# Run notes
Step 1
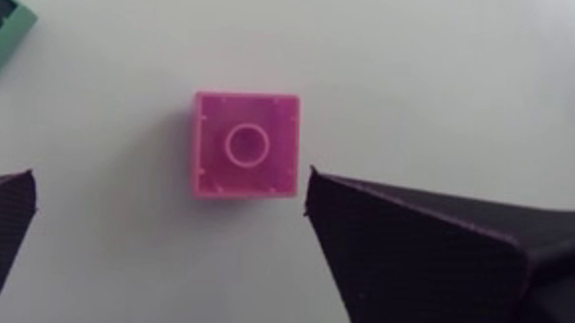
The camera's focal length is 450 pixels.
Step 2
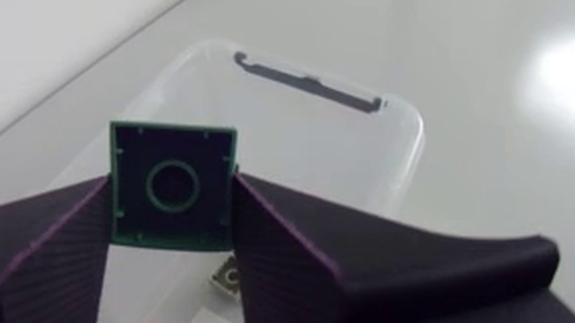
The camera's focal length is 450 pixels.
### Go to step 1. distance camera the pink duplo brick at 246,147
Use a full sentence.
Looking through the camera, the pink duplo brick at 246,147 is about 12.6 centimetres away.

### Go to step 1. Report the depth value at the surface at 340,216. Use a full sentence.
Along the camera's viewing axis, the surface at 340,216 is 10.1 centimetres out.

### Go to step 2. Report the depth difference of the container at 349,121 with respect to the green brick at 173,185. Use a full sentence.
The additional distance from the camera to the container at 349,121, beyond the green brick at 173,185, is 22.8 centimetres.

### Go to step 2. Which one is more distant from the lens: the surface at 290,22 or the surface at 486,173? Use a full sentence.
Of the surface at 290,22 and the surface at 486,173, the camera is farther from the surface at 290,22.

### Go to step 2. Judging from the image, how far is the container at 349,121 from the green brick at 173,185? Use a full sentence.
The container at 349,121 and the green brick at 173,185 are 24.2 centimetres apart.

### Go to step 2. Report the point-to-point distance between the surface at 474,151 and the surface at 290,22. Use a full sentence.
The vector from the surface at 474,151 to the surface at 290,22 has a length of 32.6 centimetres.

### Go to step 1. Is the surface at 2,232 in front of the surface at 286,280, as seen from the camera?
Yes.

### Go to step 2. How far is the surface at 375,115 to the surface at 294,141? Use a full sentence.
Going straight from the surface at 375,115 to the surface at 294,141 covers 8.1 centimetres.

